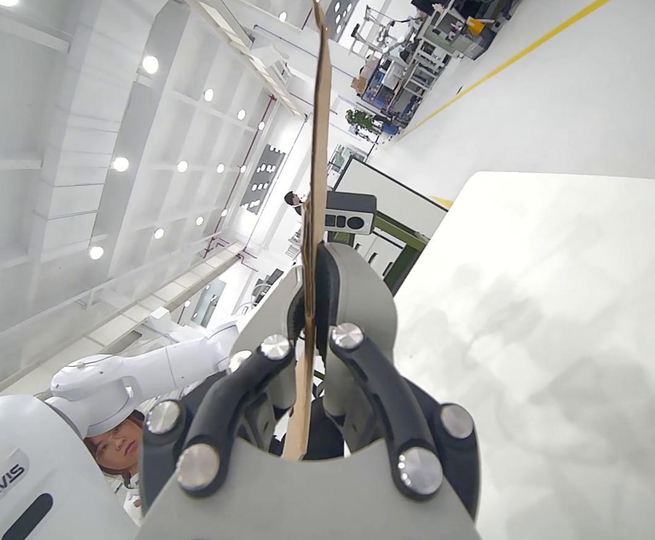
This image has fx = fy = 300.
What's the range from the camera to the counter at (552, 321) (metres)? I'd say 0.281 m.
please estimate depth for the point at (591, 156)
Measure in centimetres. Approximately 113.5 cm.
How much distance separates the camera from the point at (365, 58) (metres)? It's about 5.347 m away.
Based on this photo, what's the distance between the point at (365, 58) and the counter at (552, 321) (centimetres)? ~653.1 cm
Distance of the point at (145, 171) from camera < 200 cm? nope
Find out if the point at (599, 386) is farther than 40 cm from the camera nope
